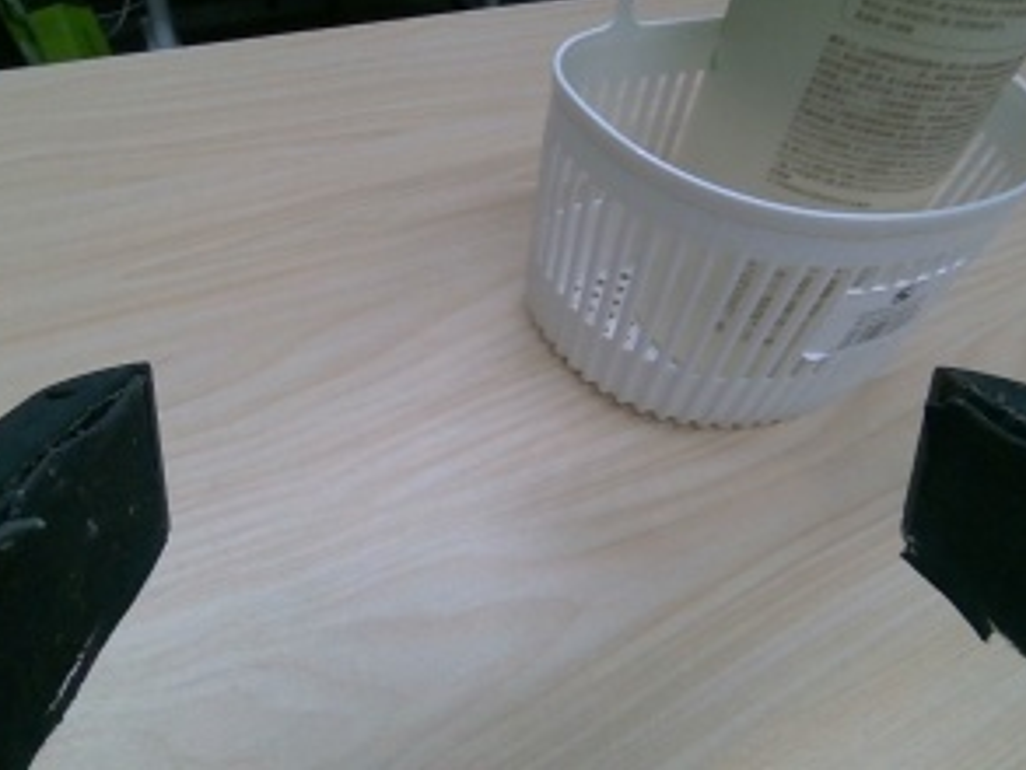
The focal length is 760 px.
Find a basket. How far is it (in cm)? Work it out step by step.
Pixel: (726, 302)
Edge pixels: (548, 129), (940, 291)
Apparent span = √((940 − 548)² + (291 − 129)²) = 424 px
Actual span ≈ 12.8 cm
Distance = focal length × actual span ÷ apparent span = 760 × 12.8 ÷ 424 = 22.9 cm
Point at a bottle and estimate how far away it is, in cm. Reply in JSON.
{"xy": [884, 22], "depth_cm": 18.1}
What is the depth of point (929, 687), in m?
0.216
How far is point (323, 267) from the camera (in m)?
0.310
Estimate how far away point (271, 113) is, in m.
0.381
